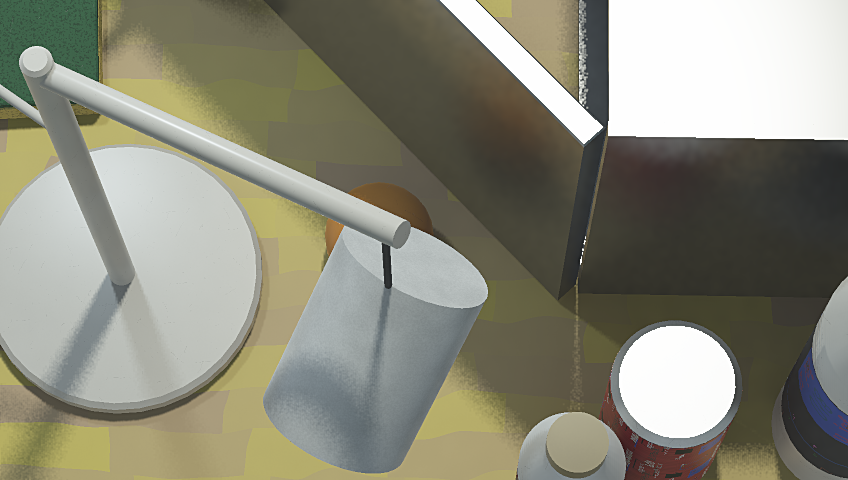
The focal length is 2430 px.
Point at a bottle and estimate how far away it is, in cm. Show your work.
Position in the image: (571, 450)
Edges: (522, 446), (621, 446)
Span in the image = 621 − 522 = 99 px
True span ≈ 4.9 cm
Distance = focal length × true span ÷ span in the image = 2430 × 4.9 ÷ 99 = 120.3 cm
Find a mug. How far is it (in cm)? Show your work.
Position in the image: (373, 350)
Edges: (317, 458), (428, 235)
Span in the image = √((428 − 317)² + (458 − 235)²) = 249 px
True span ≈ 11.4 cm
Distance = focal length × true span ÷ span in the image = 2430 × 11.4 ÷ 249 = 111.3 cm
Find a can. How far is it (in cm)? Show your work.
Position in the image: (672, 400)
Edges: (607, 387), (731, 420)
Span in the image = √((731 − 607)² + (420 − 387)²) = 128 px
True span ≈ 6.3 cm
Distance = focal length × true span ÷ span in the image = 2430 × 6.3 ÷ 128 = 119.6 cm
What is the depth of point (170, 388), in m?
1.33
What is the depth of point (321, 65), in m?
1.40
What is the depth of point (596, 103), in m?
1.38
